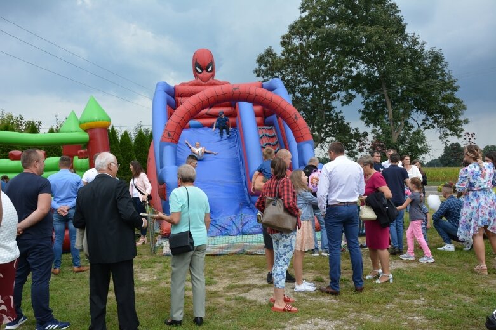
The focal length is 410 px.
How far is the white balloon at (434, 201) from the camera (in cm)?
767.6
